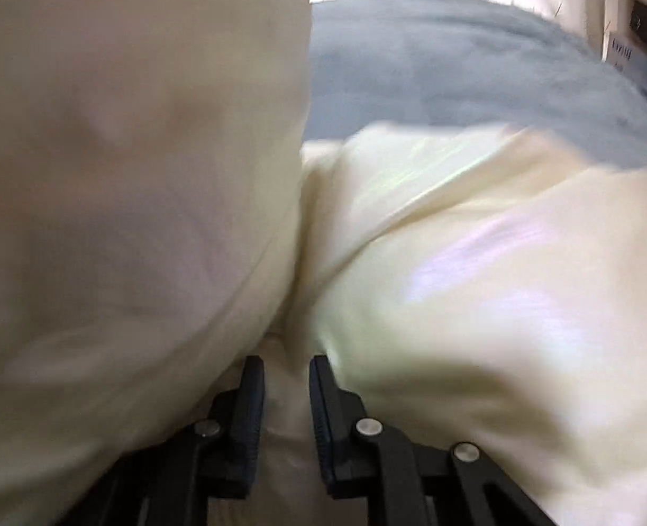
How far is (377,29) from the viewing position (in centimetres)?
47.5

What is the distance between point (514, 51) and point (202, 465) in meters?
0.623

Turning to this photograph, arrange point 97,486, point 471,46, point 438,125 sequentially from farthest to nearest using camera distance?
point 471,46
point 438,125
point 97,486

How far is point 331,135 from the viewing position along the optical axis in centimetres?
29.0

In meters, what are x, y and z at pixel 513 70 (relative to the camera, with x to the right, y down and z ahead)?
(0.281, -0.274, 0.344)

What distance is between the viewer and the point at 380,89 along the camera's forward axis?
1.097 ft

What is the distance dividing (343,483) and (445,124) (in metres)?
0.310

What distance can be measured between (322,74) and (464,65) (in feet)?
0.658

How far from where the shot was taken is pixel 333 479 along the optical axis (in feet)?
0.196

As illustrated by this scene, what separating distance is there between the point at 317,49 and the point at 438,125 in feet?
0.934

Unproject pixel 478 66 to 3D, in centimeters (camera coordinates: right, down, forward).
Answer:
(22.4, -27.1, 35.4)

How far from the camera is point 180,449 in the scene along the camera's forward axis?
5.8 cm

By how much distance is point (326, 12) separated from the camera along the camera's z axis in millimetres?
598

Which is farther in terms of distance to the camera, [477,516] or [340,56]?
[340,56]

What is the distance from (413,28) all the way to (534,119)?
329mm

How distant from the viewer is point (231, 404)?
7.9cm

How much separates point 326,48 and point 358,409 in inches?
20.45

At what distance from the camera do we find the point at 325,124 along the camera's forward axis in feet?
0.995

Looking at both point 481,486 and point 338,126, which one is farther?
point 338,126

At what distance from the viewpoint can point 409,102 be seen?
0.311 m

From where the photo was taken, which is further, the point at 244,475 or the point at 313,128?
the point at 313,128

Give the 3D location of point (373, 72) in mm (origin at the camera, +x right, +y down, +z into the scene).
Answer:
(71, -245, 364)

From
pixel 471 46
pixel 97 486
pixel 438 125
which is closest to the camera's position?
pixel 97 486
